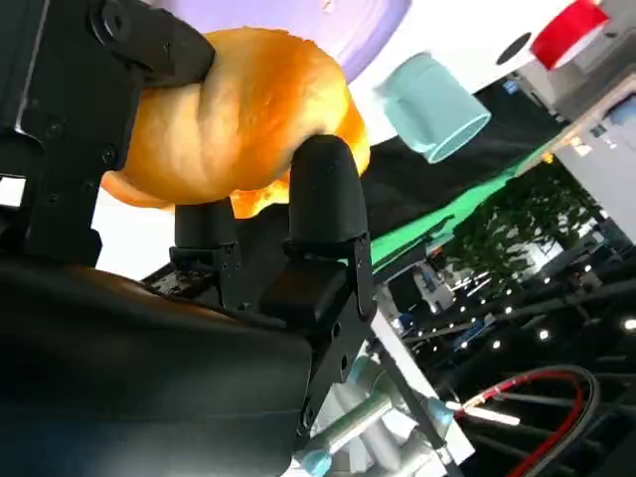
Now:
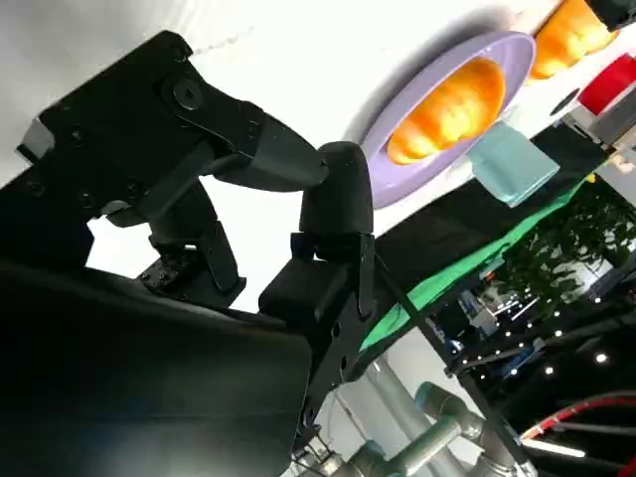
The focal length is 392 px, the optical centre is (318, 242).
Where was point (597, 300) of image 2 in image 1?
[546, 280]
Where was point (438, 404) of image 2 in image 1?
[373, 379]
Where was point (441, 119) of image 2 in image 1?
out of view
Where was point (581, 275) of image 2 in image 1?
[533, 256]
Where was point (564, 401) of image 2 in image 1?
[507, 373]
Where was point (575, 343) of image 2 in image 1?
[523, 319]
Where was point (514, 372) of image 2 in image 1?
[464, 344]
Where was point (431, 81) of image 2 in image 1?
out of view
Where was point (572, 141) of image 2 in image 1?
[526, 109]
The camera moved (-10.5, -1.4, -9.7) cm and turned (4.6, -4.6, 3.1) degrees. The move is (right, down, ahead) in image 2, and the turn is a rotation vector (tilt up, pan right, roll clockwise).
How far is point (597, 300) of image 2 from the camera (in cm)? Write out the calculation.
Same point in image 1: (546, 280)
Lens distortion: small
Without the rotation = (546, 280) rotated by (-4.6, 4.6, -3.1) degrees = (596, 301)
Disparity in x = 596 - 597 = -1 px, too small to triangulate
Depth ≈ 421.6 cm
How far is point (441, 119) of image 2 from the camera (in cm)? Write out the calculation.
Same point in image 1: out of view, so can't triangulate
Depth ≈ 28.6 cm
